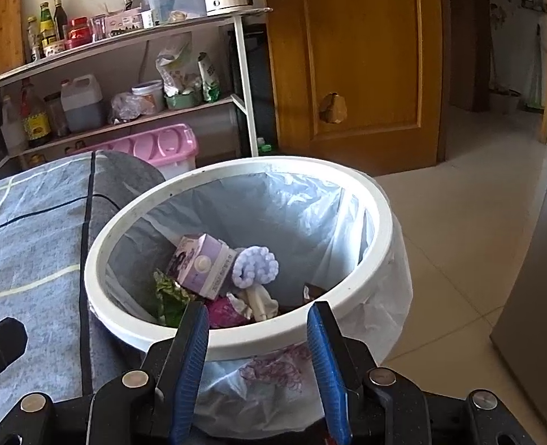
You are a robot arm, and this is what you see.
| pixel (x=279, y=21) or pixel (x=195, y=36) nearer camera | pixel (x=279, y=21) |
| pixel (x=351, y=311) distance from lens (millimeters) | 191 |
| closest between pixel (x=468, y=322) and pixel (x=491, y=158) | pixel (x=468, y=322) |
| farther from viewpoint pixel (x=59, y=350) vs pixel (x=146, y=303) | pixel (x=146, y=303) |
| Distance (pixel (x=468, y=322), pixel (x=195, y=36)) (millimeters) | 1389 |
| Euclidean pixel (x=351, y=311)–pixel (x=59, y=350) (millimeters) | 185 |
